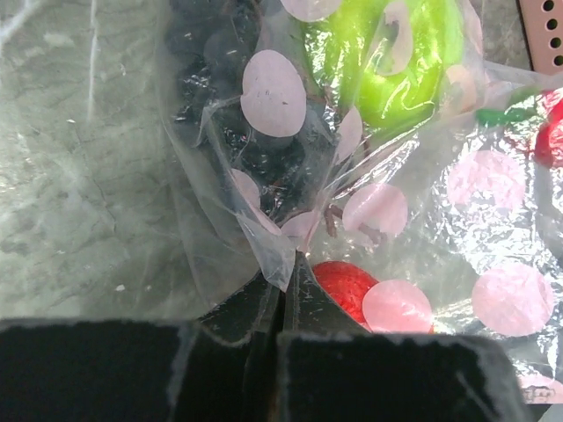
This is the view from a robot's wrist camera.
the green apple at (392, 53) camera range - 0.137 m
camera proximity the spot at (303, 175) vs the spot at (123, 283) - the spot at (303, 175)
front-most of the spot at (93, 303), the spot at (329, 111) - the spot at (329, 111)
